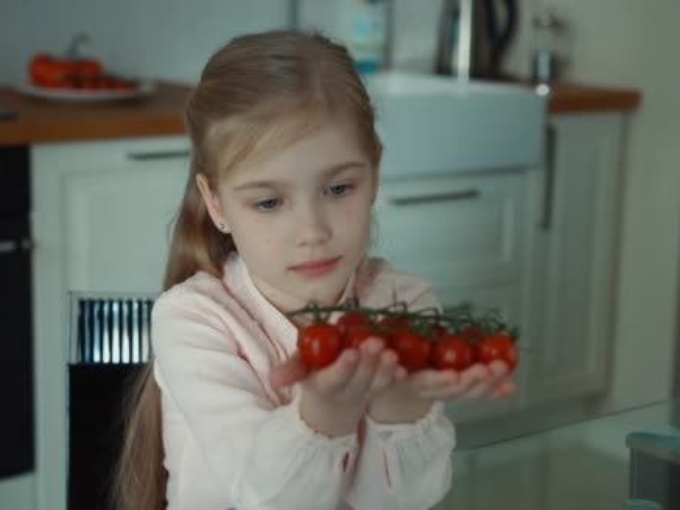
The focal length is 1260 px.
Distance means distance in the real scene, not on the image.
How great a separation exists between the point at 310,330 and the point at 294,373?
0.03 m

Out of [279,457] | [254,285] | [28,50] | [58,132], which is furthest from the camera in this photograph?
[28,50]

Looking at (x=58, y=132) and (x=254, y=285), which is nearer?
(x=254, y=285)

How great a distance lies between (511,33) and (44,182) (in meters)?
1.52

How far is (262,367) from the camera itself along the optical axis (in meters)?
1.16

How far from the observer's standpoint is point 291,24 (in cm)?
310

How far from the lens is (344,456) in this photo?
1017mm

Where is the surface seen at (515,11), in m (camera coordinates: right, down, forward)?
(0.46, -0.64, 3.28)

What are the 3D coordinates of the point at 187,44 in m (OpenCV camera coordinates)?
(-0.36, -0.49, 2.95)

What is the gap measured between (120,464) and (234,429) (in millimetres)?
157

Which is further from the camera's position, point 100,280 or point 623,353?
point 623,353

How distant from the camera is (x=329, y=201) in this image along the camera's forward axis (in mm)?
1061

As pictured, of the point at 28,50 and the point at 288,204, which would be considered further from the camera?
the point at 28,50

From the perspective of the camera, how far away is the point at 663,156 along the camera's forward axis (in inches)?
113

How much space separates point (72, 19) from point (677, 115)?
4.47 ft

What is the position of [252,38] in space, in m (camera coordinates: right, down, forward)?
(-0.08, -0.20, 1.14)

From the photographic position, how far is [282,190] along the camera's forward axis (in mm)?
1055

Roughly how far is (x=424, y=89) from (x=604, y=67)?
1.46 feet

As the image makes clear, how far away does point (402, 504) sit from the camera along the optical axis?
108 cm

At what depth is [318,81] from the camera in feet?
3.63

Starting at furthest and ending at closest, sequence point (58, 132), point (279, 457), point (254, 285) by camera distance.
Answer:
point (58, 132) > point (254, 285) > point (279, 457)

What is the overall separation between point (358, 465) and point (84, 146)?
1.32 metres

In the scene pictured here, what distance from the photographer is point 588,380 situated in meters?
3.08
